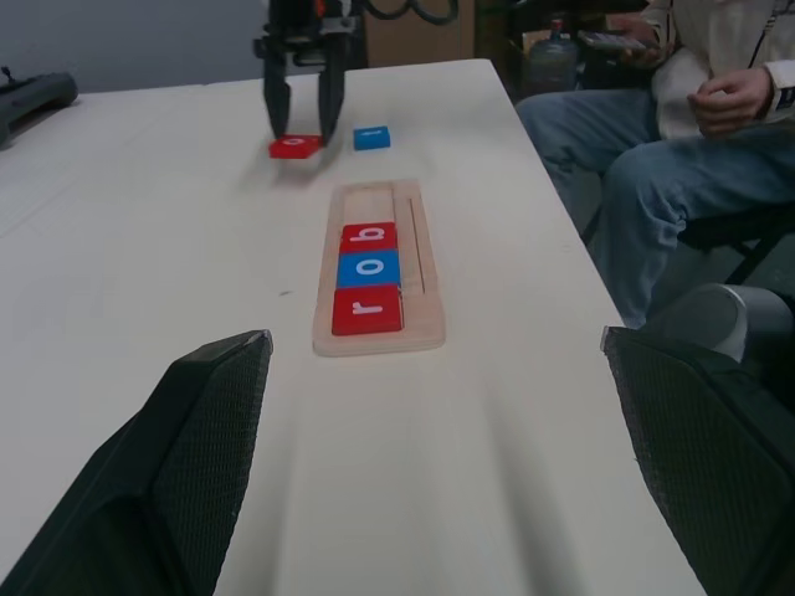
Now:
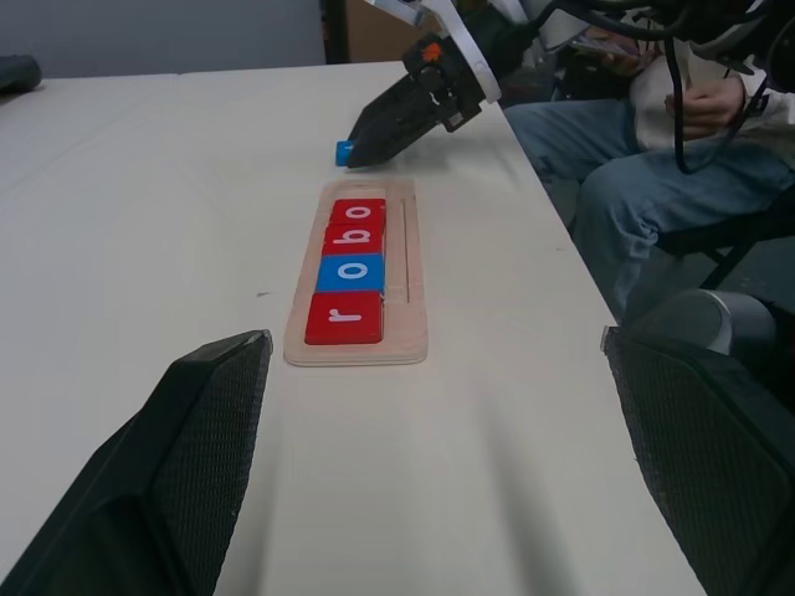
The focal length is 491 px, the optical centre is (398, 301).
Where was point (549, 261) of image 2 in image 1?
[561, 252]
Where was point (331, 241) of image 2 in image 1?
[347, 239]
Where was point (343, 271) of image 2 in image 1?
[361, 267]
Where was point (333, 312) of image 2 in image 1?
[356, 305]
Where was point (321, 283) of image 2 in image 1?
[341, 279]
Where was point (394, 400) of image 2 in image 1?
[411, 386]
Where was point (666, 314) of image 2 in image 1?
[686, 304]
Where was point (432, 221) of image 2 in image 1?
[448, 217]
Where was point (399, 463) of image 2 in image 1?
[415, 443]
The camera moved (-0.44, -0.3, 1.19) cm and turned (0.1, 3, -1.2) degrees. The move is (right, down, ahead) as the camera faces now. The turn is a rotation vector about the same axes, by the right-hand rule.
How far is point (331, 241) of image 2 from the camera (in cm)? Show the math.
Same point in image 1: (347, 239)
Lens distortion: small
With the camera's turn undone = (347, 239) rotated by (-0.1, -3, 1.2) degrees = (322, 238)
Parallax in x = 322 - 331 = -9 px, too small to triangulate
Depth by eye ≈ 27.3 cm
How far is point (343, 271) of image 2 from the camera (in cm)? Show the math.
Same point in image 1: (361, 267)
Lens distortion: small
With the camera's turn undone = (361, 267) rotated by (-0.1, -3, 1.2) degrees = (336, 267)
Parallax in x = 336 - 343 = -7 px, too small to triangulate
Depth by eye ≈ 24.9 cm
